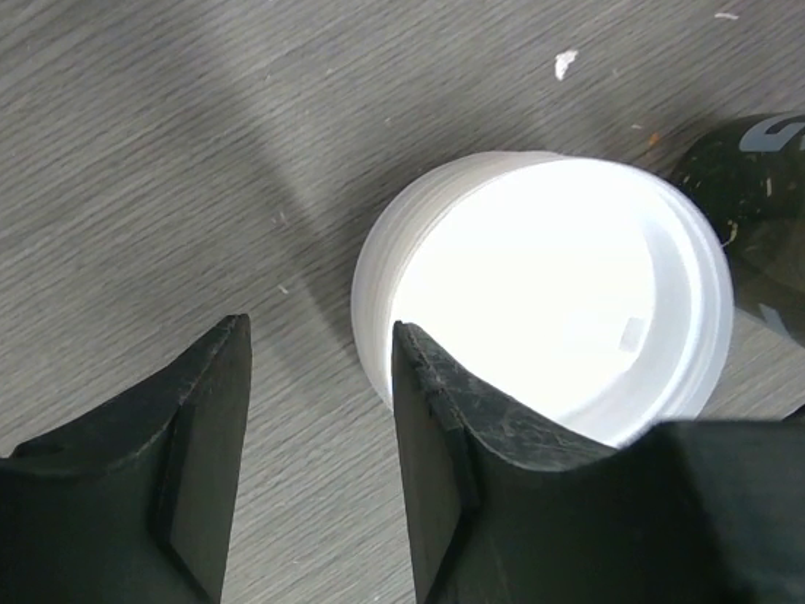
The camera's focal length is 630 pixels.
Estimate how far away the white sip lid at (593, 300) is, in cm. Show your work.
True size ≈ 10.2 cm
Edge pixels: (361, 257), (731, 326)
Apparent size = √((731 − 361)² + (326 − 257)²) = 376 px
Distance from the camera = focal length × true size / apparent size = 630 × 10.2 / 376 = 17.1 cm
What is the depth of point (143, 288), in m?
0.186
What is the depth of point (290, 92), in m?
0.183
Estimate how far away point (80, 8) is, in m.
0.164
